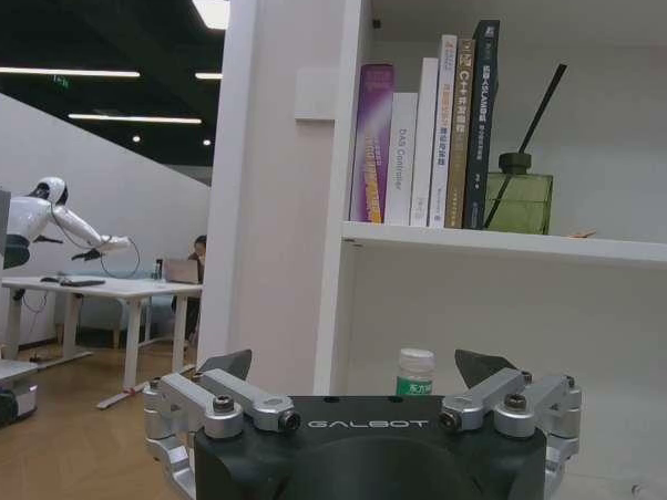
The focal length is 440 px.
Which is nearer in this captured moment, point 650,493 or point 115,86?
point 650,493

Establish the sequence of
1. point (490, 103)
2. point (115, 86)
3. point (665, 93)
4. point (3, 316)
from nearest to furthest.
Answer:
point (490, 103)
point (665, 93)
point (3, 316)
point (115, 86)

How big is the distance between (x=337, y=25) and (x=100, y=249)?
237.6 cm

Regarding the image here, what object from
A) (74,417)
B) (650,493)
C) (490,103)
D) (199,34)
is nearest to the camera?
(490,103)

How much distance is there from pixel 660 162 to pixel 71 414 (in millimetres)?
2937

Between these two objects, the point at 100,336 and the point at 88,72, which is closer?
the point at 100,336

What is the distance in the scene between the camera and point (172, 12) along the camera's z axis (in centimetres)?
510.2

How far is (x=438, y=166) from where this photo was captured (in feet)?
1.716

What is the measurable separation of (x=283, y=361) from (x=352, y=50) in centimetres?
49.6

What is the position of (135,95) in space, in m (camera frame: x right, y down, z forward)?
(-2.838, -2.216, 6.227)

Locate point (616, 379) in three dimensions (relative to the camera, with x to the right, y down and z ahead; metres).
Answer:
(0.435, 0.201, 0.662)

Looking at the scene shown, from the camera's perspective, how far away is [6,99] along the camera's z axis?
3.386 metres

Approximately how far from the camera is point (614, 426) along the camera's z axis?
0.660 m

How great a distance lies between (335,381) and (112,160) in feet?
15.474

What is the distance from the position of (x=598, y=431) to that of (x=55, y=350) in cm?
421.3

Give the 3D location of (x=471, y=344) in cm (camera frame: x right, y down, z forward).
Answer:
(21.9, 15.1, 69.0)

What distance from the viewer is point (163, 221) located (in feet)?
17.414

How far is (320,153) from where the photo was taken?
741mm

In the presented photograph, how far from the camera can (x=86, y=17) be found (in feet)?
15.150

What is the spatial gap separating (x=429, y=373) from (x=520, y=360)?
0.269 m

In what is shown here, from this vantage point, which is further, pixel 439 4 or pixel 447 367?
pixel 447 367

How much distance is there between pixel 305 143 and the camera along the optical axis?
0.745 meters

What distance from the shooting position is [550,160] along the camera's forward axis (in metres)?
0.685
